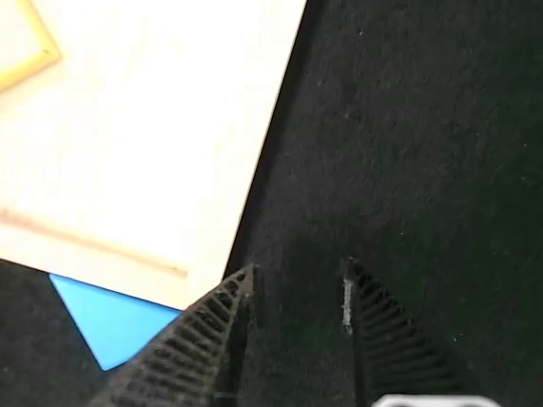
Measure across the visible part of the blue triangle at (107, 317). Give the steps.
Actual size ≈ 2.3 cm
Edge pixels: (96, 360), (115, 292)
Size in the image = √((115 - 96)² + (360 - 292)²) = 71 px
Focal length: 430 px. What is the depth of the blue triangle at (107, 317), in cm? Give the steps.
Depth = focal length × actual size / size in the image = 430 × 2.3 / 71 = 13.9 cm
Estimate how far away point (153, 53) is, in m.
0.13
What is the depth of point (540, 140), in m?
0.14
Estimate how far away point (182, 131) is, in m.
0.14
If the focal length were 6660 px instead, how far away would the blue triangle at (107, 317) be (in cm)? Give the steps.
Depth = focal length × actual size / size in the image = 6660 × 2.3 / 71 = 215.7 cm
